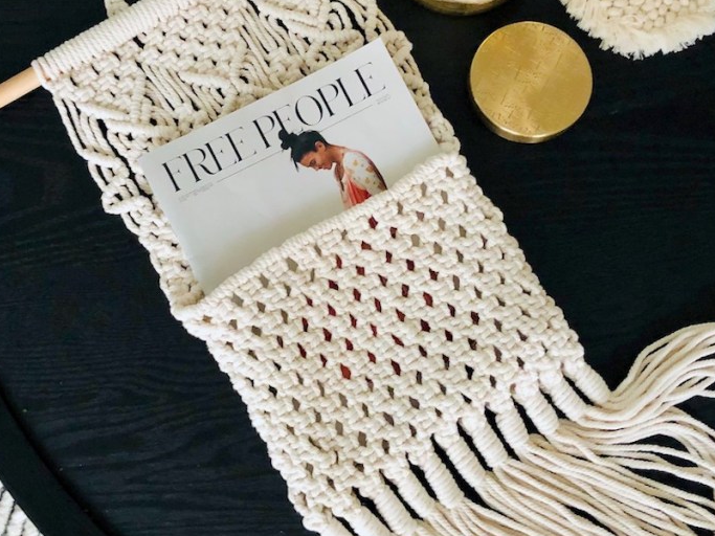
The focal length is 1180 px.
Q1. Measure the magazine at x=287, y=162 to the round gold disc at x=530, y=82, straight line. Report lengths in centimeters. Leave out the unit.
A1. 18.7

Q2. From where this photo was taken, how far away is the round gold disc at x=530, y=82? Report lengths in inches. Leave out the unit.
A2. 34.1

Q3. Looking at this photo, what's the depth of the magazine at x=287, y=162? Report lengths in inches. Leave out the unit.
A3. 33.5

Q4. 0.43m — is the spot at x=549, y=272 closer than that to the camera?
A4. Nope

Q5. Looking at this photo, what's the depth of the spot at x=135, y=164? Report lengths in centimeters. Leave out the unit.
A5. 85.1

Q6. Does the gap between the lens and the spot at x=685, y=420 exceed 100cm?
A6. Nope

